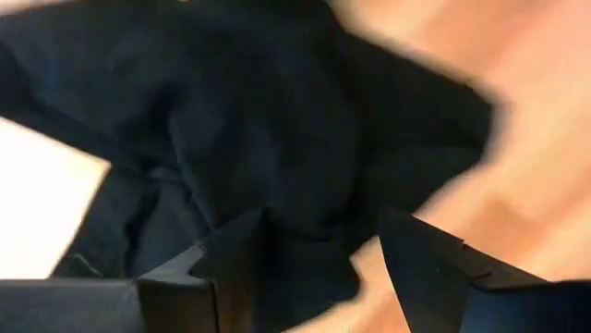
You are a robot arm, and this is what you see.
distance from pixel x=278, y=166 to the black garment @ x=259, y=121? Tell me briefly.
The distance from pixel x=278, y=166 to the black garment @ x=259, y=121 is 2.1 cm.
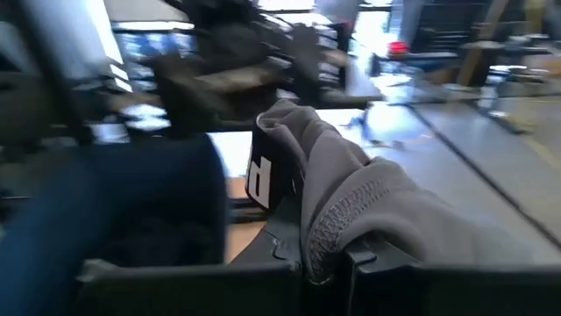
distance from the dark grey garment @ x=329, y=233 to pixel x=473, y=169? Tell me briefly.
The distance from the dark grey garment @ x=329, y=233 to pixel x=473, y=169 is 266.4 cm.
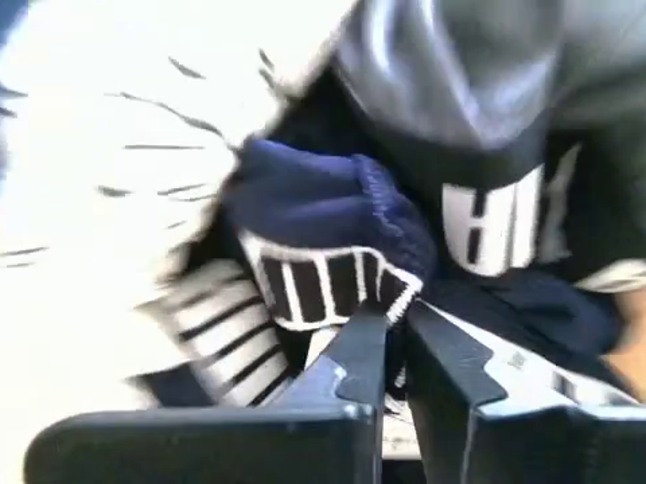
distance from pixel x=268, y=252 to pixel x=425, y=112? Tell me briefly.
The distance from pixel x=268, y=252 to pixel x=425, y=112 is 5.4 cm.
